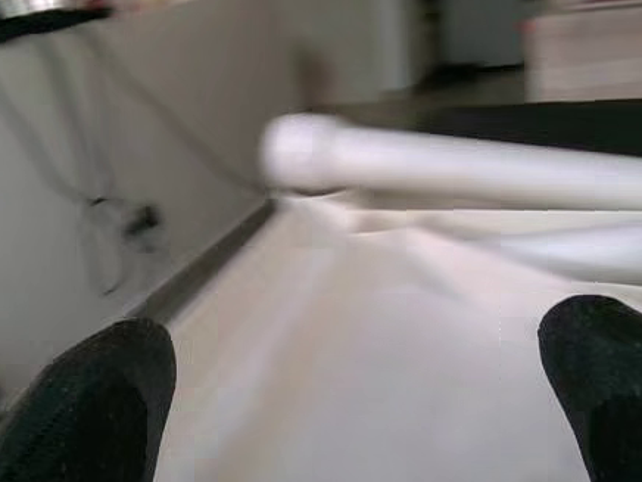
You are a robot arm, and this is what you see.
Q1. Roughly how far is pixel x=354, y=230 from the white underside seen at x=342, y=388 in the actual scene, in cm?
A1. Approximately 10.8 cm

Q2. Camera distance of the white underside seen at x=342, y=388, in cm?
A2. Approximately 20.8 cm

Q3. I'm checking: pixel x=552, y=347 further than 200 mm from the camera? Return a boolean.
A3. False

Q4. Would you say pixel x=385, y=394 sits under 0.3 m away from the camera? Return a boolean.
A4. True

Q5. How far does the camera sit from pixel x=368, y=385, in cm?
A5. Approximately 20.8 cm

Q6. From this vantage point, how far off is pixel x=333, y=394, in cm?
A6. Approximately 20.7 cm

